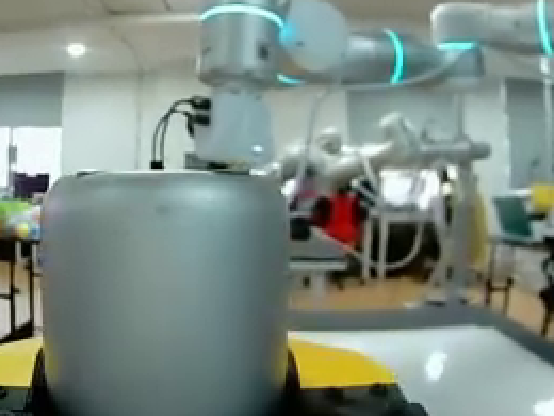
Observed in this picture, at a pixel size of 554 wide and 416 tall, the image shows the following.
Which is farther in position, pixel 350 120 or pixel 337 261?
pixel 350 120

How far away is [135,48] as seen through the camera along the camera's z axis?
4.459 metres

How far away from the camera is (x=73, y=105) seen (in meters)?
4.807

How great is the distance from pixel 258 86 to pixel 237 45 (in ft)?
0.173

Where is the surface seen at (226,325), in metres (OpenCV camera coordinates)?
(-0.008, 0.021, 0.078)

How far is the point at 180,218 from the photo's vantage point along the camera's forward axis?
75mm

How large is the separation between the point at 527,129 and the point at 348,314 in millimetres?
5008

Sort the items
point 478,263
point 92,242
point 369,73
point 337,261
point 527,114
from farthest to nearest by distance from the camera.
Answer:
point 527,114 > point 478,263 > point 337,261 > point 369,73 > point 92,242

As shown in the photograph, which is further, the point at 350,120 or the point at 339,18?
the point at 350,120

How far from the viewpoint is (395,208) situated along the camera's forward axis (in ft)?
15.312

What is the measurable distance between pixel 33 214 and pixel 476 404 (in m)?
2.116

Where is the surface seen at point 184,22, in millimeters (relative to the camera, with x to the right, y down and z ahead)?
(-824, -1728, 3894)

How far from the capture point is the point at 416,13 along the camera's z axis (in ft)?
12.753

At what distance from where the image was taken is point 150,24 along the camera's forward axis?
12.889 ft

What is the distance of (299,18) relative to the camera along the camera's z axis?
530 mm

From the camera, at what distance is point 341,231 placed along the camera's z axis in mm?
4373

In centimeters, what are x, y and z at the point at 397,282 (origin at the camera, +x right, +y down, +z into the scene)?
(123.7, 76.4, 444.7)

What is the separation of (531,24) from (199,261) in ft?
2.661

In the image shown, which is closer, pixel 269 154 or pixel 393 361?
pixel 269 154

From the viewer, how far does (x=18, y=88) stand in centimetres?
472.3

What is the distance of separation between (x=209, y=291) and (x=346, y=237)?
4347 mm

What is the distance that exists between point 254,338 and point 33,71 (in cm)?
574.2

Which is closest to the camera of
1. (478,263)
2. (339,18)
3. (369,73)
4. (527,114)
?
(339,18)
